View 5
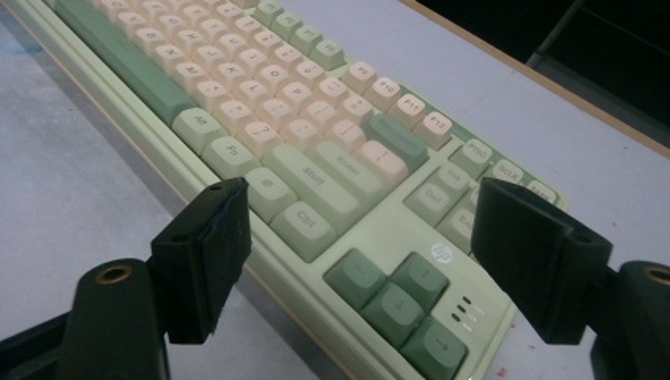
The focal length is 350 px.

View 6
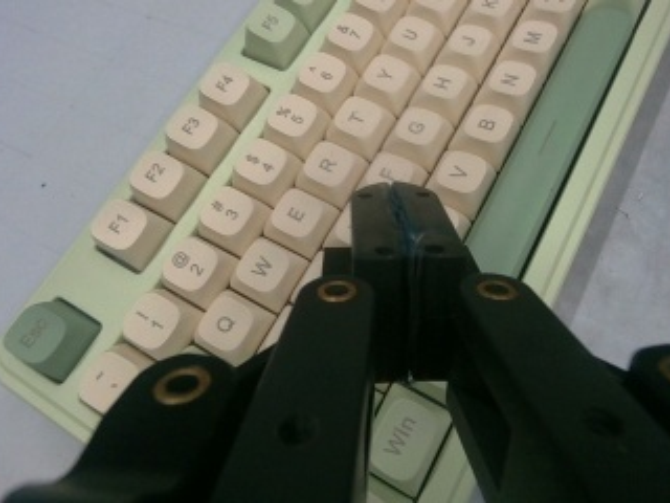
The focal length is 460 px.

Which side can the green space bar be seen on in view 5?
left
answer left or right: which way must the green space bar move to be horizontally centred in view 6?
left
